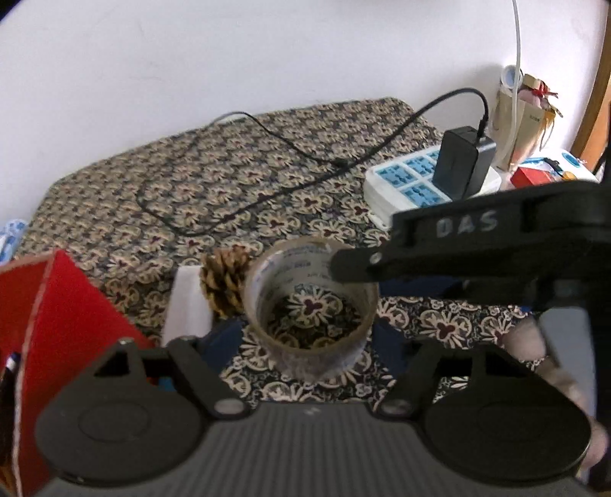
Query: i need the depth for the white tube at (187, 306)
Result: 20.0 cm
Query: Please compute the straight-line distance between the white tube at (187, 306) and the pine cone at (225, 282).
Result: 4.2 cm
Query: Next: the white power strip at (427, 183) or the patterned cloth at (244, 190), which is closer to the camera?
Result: the white power strip
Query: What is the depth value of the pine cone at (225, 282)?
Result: 19.0 cm
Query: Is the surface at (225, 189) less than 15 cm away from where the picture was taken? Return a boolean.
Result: false
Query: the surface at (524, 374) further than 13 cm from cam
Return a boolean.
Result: false
